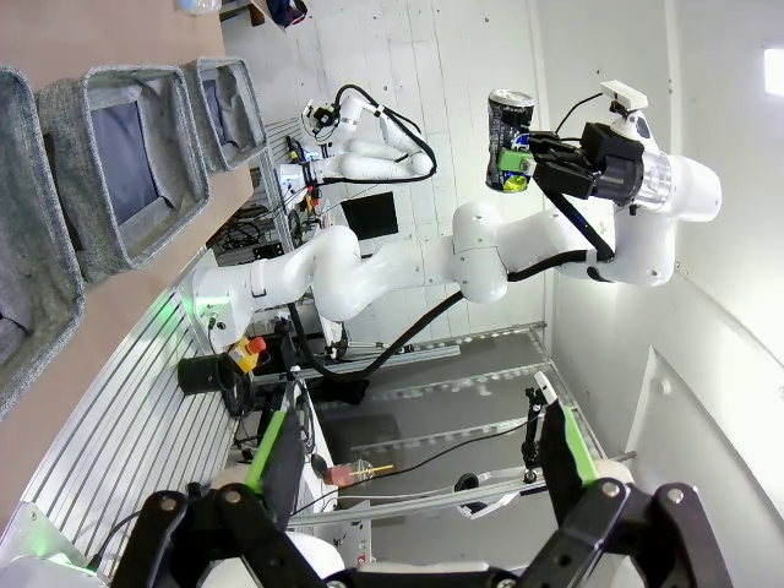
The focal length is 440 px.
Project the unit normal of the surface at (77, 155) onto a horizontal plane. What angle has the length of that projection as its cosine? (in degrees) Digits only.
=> 5
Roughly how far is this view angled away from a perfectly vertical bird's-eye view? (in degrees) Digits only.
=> 89
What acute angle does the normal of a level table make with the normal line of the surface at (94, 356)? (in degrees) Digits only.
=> 0
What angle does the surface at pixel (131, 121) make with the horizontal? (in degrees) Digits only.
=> 2
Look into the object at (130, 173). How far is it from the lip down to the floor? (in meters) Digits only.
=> 0.079
